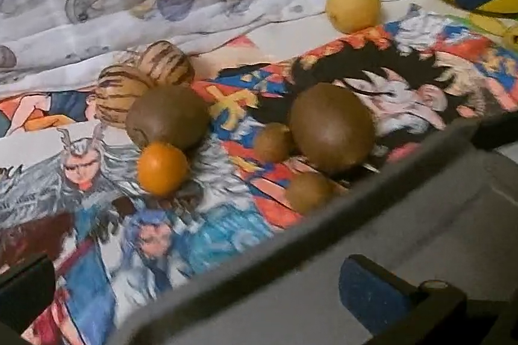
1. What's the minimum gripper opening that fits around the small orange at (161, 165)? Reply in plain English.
Measured across, the small orange at (161, 165) comes to 34 mm.
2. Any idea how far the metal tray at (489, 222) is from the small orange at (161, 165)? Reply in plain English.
The estimated distance from the small orange at (161, 165) to the metal tray at (489, 222) is 213 mm.
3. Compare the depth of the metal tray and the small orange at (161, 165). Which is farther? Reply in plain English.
Of the metal tray and the small orange at (161, 165), the more remote from the camera is the small orange.
